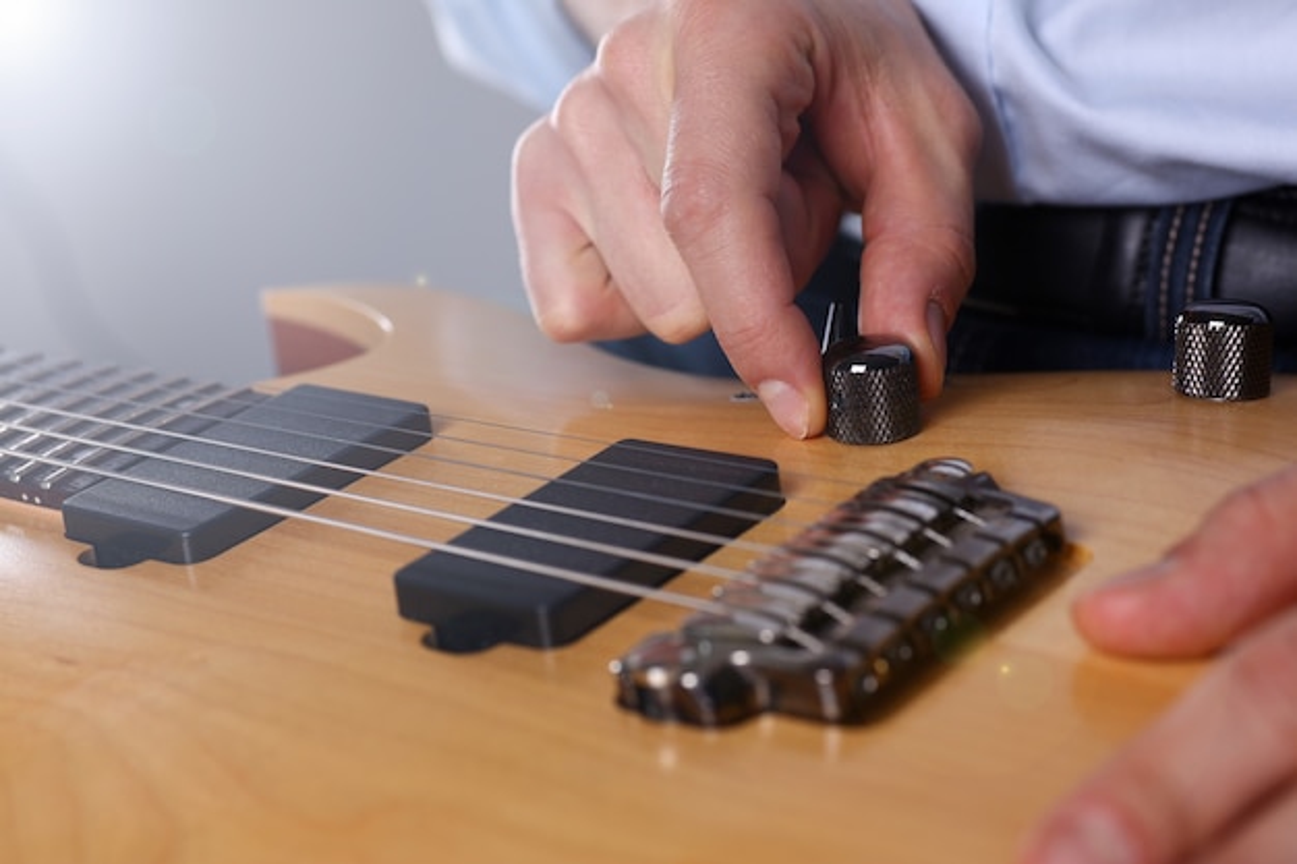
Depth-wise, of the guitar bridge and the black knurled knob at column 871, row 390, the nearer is the guitar bridge.
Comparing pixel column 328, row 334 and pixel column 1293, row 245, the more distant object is pixel column 328, row 334.
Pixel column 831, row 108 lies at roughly 54.5 cm from the camera.
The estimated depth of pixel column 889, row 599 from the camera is 39.2 cm.
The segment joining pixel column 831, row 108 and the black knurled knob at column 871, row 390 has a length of 9.2 cm.
